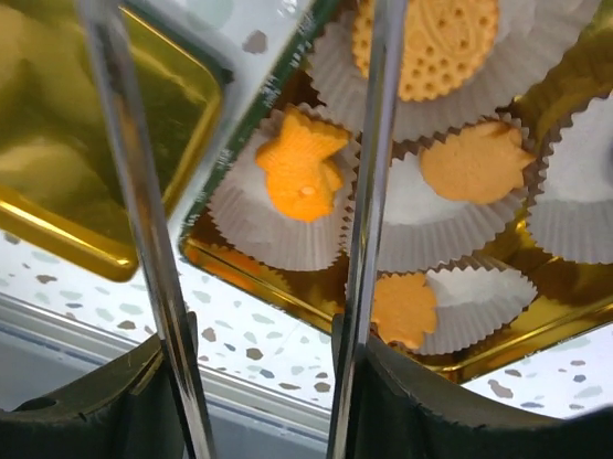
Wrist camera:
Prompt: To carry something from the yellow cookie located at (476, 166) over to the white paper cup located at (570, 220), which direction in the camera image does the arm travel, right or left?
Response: right

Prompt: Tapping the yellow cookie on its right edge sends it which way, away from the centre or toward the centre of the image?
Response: toward the centre

